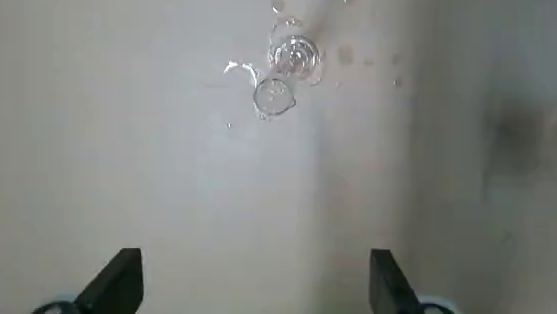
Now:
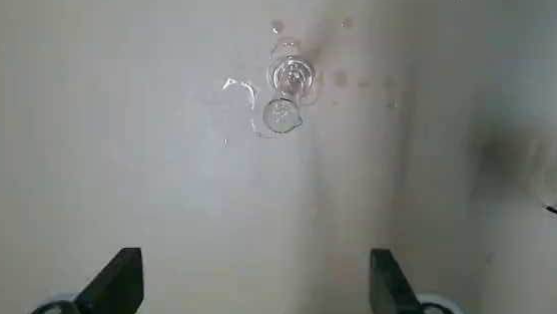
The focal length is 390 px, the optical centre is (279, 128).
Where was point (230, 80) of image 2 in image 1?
[232, 64]
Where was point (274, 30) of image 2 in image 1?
[275, 9]
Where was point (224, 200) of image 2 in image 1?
[230, 186]
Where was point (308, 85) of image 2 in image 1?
[311, 65]
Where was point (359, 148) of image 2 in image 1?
[366, 130]
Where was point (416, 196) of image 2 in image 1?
[427, 177]
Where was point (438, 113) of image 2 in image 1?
[449, 91]
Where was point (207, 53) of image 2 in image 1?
[206, 36]
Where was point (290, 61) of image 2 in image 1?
[292, 41]
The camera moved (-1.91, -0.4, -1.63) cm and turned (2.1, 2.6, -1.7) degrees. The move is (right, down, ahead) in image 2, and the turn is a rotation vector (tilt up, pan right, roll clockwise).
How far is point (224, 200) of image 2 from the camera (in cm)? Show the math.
Same point in image 1: (230, 186)
Lens distortion: small
Without the rotation = (230, 186) rotated by (-2.1, -2.6, 1.7) degrees = (210, 199)
Shift in x = 210 - 224 = -14 px
Pixels from centre = 210 - 279 = -69 px
Depth = (focal length * move right - pixels from centre * move ahead) / shift = (390 * (-1.91) - (-69) * (-1.63)) / (-14) = (-744.9 - 112.47) / (-14) = -857.37 / (-14) = 61.2 cm
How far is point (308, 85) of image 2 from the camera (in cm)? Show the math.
Same point in image 1: (311, 65)
Lens distortion: small
Without the rotation = (311, 65) rotated by (-2.1, -2.6, 1.7) degrees = (295, 80)
Shift in x = 295 - 308 = -13 px
Pixels from centre = 295 - 279 = 16 px
Depth = (focal length * move right - pixels from centre * move ahead) / shift = (390 * (-1.91) - 16 * (-1.63)) / (-13) = (-744.9 - (-26.08)) / (-13) = -718.82 / (-13) = 55.3 cm
